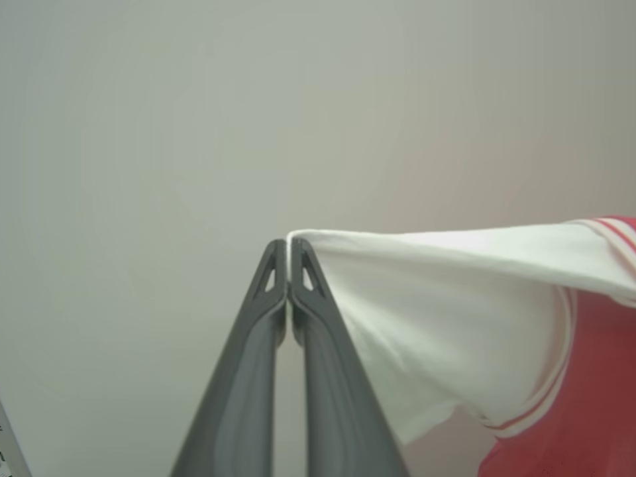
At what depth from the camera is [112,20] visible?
216 mm

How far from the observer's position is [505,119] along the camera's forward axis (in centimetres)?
29.2

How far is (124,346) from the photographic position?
0.307 m

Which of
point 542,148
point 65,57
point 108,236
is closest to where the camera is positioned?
point 65,57

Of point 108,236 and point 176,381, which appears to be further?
point 176,381

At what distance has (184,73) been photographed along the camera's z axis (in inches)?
9.36

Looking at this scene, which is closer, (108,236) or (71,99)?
(71,99)

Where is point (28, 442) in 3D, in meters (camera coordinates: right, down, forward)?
(-0.336, 0.242, 0.331)

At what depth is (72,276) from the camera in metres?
0.277

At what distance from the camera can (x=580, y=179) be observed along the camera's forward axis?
32.1 centimetres

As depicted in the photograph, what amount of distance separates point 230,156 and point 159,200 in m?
0.073

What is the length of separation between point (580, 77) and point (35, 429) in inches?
25.76

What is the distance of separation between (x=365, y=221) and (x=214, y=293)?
15.6cm

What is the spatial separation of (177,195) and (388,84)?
0.652ft

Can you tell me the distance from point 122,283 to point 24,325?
119 mm

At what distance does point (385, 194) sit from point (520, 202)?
0.420ft

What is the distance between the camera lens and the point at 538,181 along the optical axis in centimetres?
31.5

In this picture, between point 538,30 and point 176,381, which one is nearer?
point 538,30

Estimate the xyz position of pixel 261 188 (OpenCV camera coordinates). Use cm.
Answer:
(-4.9, -4.4, 27.6)

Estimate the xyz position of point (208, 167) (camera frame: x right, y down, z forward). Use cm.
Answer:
(-9.3, -6.0, 26.4)

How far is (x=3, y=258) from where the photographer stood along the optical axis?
0.262 metres

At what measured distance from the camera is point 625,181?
330 millimetres

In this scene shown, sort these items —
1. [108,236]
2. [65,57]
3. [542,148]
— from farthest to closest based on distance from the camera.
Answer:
[542,148] → [108,236] → [65,57]
